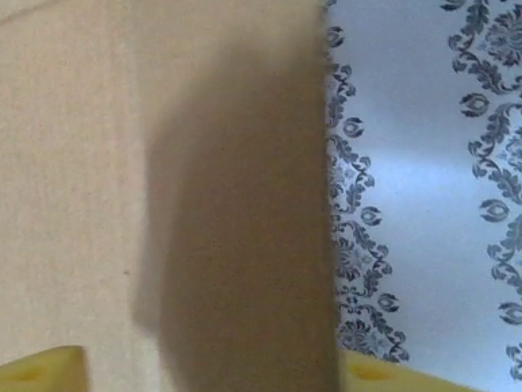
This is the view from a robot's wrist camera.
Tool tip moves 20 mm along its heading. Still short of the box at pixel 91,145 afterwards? Yes
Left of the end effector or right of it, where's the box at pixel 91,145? Left
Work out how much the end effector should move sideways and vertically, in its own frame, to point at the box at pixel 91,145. Left by 22 mm; up by 28 mm
